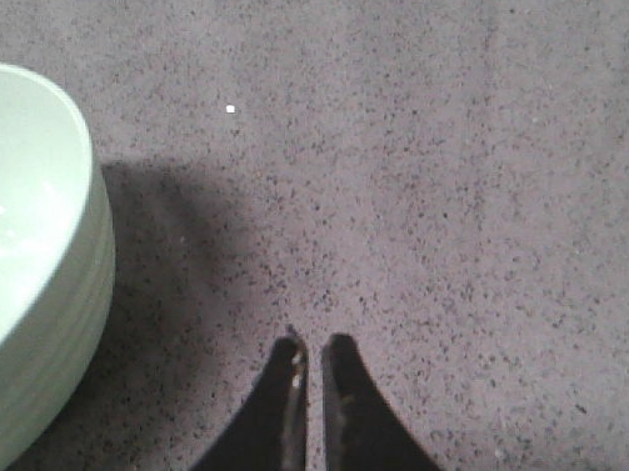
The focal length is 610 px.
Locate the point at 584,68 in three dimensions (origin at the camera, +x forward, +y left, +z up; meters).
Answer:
(0.347, -0.152, 0.095)

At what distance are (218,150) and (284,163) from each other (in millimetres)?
42

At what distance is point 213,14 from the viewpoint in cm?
44.8

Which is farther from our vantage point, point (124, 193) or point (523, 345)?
point (124, 193)

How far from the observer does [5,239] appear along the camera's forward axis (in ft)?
1.014

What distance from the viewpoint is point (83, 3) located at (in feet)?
1.601

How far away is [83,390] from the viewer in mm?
263

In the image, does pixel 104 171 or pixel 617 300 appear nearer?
pixel 617 300

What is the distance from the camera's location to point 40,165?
0.923 ft

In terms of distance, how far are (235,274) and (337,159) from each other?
87 millimetres

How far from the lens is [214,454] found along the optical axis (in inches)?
3.02

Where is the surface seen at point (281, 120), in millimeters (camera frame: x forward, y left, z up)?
(358, 19, 68)

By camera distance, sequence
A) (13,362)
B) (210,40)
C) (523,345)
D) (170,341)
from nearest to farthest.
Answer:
(13,362) → (523,345) → (170,341) → (210,40)

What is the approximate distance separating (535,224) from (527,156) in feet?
0.146

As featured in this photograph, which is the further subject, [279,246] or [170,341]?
[279,246]

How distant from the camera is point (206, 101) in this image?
1.250 ft

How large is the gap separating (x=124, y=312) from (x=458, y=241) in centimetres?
15.8

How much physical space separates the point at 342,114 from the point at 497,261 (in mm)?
132

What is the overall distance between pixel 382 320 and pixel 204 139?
163 millimetres

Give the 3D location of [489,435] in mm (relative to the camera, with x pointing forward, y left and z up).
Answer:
(226, -63, -72)

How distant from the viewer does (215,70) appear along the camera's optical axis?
1.317ft

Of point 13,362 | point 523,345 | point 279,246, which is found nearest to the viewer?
point 13,362

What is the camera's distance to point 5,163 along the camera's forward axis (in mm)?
289
